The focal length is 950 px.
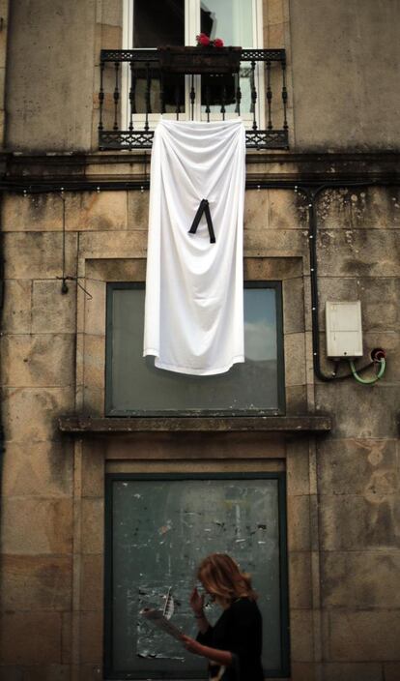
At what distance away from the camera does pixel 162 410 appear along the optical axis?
10.4 m

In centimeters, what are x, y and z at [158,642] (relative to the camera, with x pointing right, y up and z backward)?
(-43, -315, -992)

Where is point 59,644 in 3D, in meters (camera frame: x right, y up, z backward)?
(-1.44, -3.11, -9.75)

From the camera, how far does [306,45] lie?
436 inches

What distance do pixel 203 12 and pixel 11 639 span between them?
7590mm

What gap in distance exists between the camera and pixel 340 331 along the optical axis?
404 inches

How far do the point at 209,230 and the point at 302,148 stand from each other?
5.16 ft

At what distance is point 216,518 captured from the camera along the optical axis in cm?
1018

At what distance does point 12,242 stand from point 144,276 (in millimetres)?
1517

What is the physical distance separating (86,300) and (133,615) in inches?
134

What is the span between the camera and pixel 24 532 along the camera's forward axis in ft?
32.6

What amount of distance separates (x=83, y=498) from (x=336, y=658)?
3077 mm

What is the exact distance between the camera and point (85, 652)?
9.75m

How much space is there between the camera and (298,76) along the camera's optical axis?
11.0 metres

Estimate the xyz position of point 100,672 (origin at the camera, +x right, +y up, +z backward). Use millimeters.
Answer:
(-1011, -3389, -9727)

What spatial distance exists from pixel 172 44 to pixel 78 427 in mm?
4828

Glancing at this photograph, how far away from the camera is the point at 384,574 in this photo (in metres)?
9.86

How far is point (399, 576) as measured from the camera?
32.3ft
